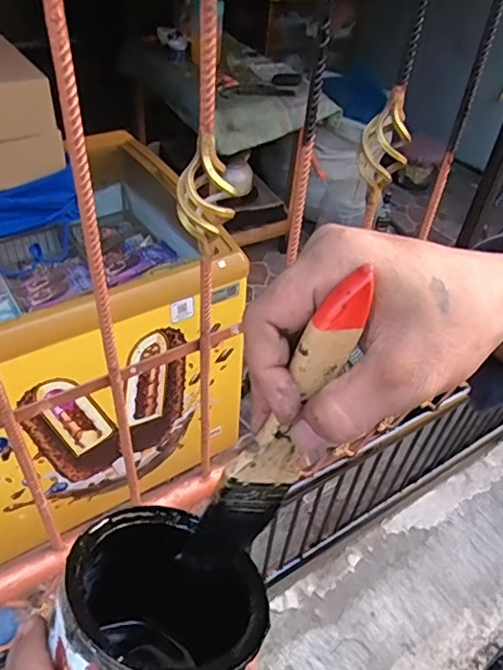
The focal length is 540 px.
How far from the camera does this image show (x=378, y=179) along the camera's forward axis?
0.629 m

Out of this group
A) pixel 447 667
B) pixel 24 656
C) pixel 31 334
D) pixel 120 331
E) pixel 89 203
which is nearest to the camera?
pixel 24 656

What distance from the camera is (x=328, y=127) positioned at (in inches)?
88.05

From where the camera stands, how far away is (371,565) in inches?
63.02

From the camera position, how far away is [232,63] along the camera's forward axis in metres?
2.121

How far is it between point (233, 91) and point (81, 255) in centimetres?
102.2

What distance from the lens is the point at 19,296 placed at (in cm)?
127.7

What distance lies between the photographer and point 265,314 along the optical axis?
0.664ft

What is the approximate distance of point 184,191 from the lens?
1.659ft

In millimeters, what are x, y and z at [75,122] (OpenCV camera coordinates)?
(-136, -164, 413)

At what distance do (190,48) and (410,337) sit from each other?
7.994 ft

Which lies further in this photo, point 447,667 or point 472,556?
point 472,556

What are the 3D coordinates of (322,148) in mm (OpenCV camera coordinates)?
(305, -807, 2315)

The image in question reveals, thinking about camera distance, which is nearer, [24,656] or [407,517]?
[24,656]

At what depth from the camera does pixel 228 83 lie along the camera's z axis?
2.048 m

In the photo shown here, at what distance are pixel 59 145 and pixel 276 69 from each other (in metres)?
1.456

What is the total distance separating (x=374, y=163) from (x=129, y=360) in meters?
0.769

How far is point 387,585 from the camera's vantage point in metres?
1.590

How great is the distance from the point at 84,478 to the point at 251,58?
189.5 cm

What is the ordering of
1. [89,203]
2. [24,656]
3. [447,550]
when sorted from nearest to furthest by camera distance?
[24,656], [89,203], [447,550]

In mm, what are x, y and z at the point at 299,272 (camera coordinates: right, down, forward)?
(18, -24, 202)

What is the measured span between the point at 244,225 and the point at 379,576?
146.6 cm
